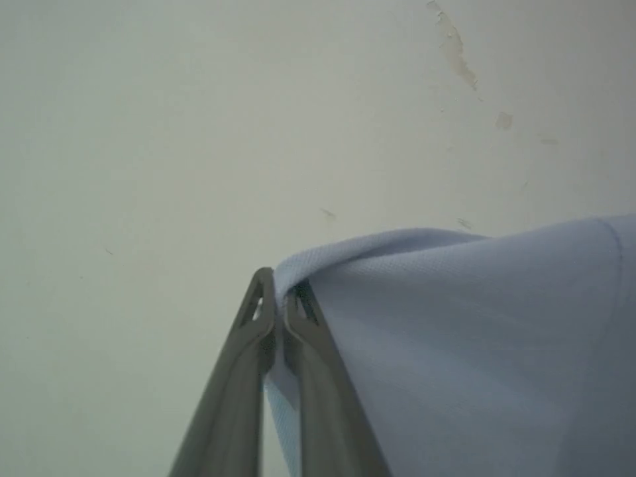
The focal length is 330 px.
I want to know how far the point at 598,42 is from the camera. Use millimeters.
The camera is 332 millimeters from the point at 598,42.

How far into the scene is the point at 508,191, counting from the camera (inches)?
I'd say 12.4 inches.

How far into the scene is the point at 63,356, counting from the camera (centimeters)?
Maybe 27.7 centimeters.

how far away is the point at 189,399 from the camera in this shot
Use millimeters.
Somewhere near 285 millimeters.

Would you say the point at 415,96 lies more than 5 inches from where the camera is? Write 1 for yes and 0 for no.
1

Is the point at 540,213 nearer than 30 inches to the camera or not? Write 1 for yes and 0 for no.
1

